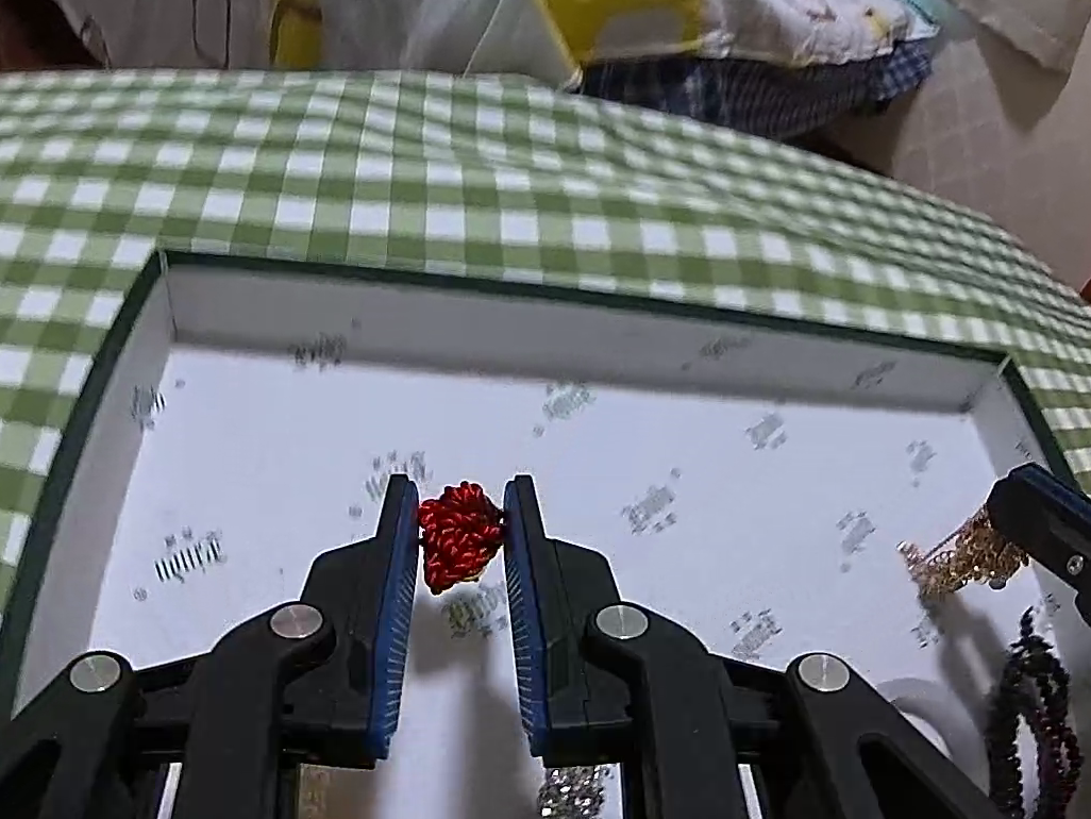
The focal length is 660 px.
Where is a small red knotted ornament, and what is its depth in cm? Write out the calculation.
Pixel: (457, 538)
Edge pixels: (455, 485), (467, 582)
Size in pixels = sqrt((467 - 455)^2 + (582 - 485)^2) = 98 px
Actual size ≈ 1.9 cm
Depth = focal length * actual size / size in pixels = 660 * 1.9 / 98 = 12.8 cm
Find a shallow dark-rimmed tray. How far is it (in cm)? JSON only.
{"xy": [567, 315], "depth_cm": 19.2}
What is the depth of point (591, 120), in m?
0.358
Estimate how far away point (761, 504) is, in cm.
18.6
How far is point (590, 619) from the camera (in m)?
0.077
